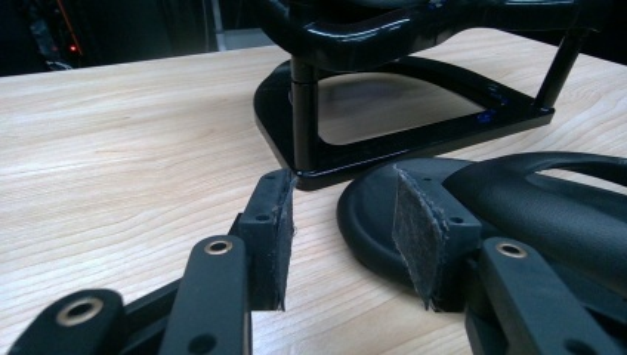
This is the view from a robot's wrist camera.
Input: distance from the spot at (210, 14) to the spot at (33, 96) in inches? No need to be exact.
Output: 54 inches
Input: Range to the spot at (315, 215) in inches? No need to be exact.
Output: 8 inches
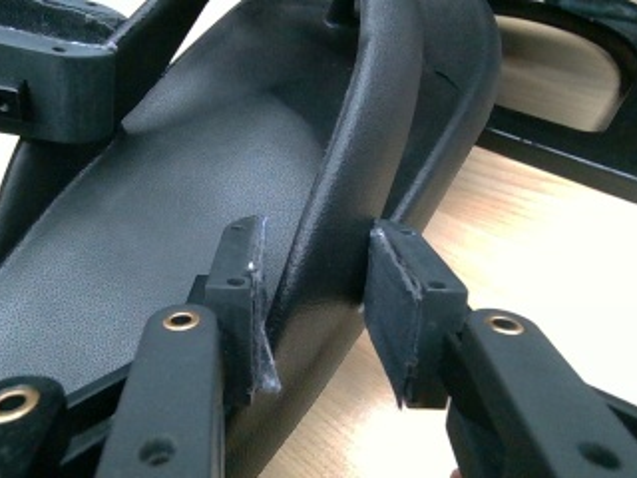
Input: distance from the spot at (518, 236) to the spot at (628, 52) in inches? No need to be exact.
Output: 8 inches
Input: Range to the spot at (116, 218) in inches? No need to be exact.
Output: 5 inches
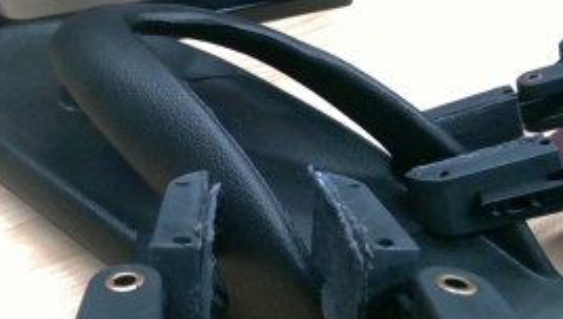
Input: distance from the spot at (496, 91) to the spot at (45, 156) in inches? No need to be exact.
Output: 6 inches
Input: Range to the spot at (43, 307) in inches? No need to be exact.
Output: 5 inches
